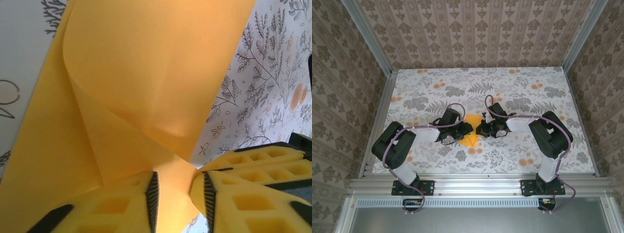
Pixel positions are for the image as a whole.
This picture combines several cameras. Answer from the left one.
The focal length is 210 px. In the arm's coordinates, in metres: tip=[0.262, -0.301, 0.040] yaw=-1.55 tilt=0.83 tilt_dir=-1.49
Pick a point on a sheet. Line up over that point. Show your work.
Sheet: pixel (153, 52)
Where the gripper would land: (161, 167)
Error right in the image ~ 0.009 m (measured in the arm's xy plane; from this camera angle, the point appears left of the landing spot)
Error up in the image ~ 0.051 m
Image right, in the arm's axes = (cos(yaw), sin(yaw)) = (cos(-1.55), sin(-1.55)) = (0.021, -1.000)
Image up, in the arm's axes = (-sin(yaw), cos(yaw)) = (1.000, 0.021)
Move = error right * image right + error up * image up = 0.009 * (0.021, -1.000) + 0.051 * (1.000, 0.021) = (0.051, -0.008) m
Goal = tip + move = (0.262, -0.301) + (0.051, -0.008) = (0.313, -0.309) m
Distance to move = sqrt(0.051**2 + (-0.008)**2) = 0.052 m
Lined up before the move (within 0.02 m)? 0.052 >= 0.02, so no
